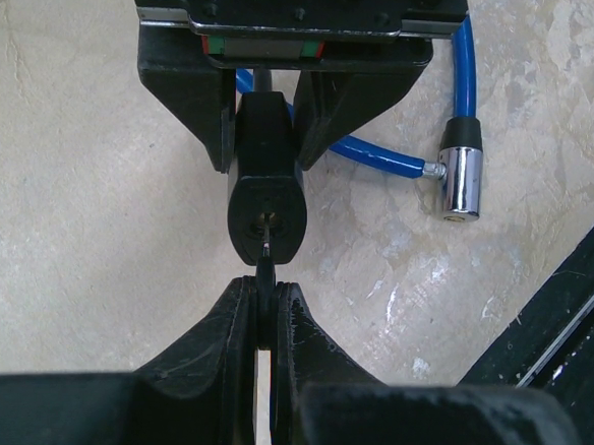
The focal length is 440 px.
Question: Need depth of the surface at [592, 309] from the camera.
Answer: Roughly 27.6 cm.

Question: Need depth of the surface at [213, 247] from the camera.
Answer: Roughly 24.9 cm.

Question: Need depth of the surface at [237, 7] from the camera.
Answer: Roughly 9.8 cm.

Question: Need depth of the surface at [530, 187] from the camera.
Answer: Roughly 28.0 cm.

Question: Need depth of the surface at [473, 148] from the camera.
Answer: Roughly 25.0 cm.

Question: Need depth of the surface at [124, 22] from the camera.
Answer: Roughly 25.7 cm.

